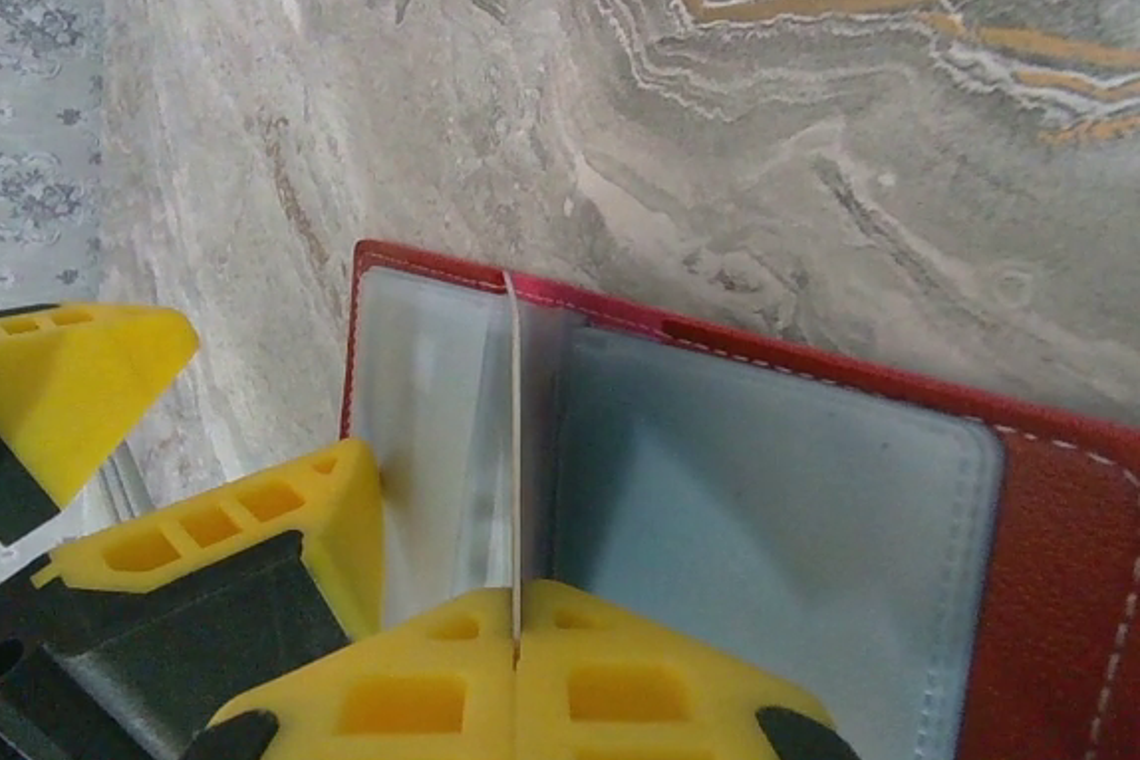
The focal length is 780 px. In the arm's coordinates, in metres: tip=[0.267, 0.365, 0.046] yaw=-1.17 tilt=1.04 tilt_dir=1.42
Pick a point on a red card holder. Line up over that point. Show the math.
Red card holder: at (1049, 735)
Spot straight below the gripper: (617, 597)
Offset right in the picture ~ 0.049 m
Offset up in the picture ~ 0.001 m
Picture right, in the arm's axes = (cos(yaw), sin(yaw)) = (cos(-1.17), sin(-1.17)) = (0.390, -0.921)
Picture up, in the arm's axes = (-sin(yaw), cos(yaw)) = (0.921, 0.390)
Move = offset right * picture right + offset up * picture up = 0.049 * (0.390, -0.921) + 0.001 * (0.921, 0.390) = (0.020, -0.045) m
New position = tip + move = (0.267, 0.365) + (0.020, -0.045) = (0.287, 0.320) m
Distance to move = sqrt(0.020**2 + (-0.045)**2) = 0.049 m
Lined up to begin with (within 0.02 m)? 0.049 >= 0.02, so no
